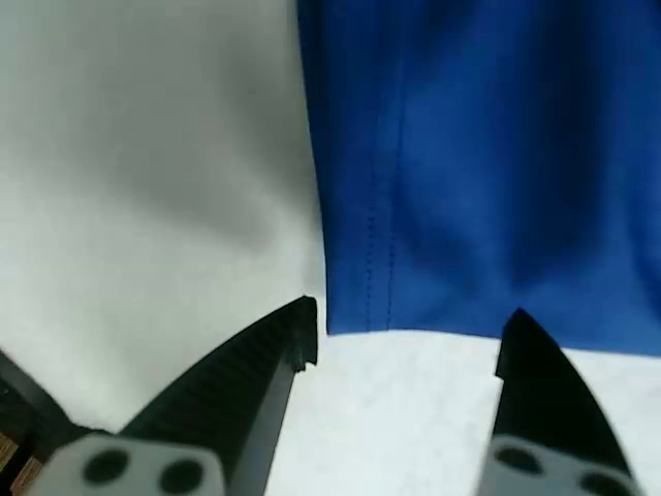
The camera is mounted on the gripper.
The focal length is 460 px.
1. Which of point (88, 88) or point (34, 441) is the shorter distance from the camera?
point (88, 88)
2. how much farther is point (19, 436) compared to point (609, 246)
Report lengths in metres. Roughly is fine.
0.09 m
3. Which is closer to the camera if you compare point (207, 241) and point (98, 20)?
point (98, 20)
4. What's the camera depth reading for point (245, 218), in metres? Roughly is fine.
0.13 m
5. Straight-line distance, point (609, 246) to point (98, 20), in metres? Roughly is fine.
0.13 m
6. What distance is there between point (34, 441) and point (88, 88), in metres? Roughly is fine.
0.18 m
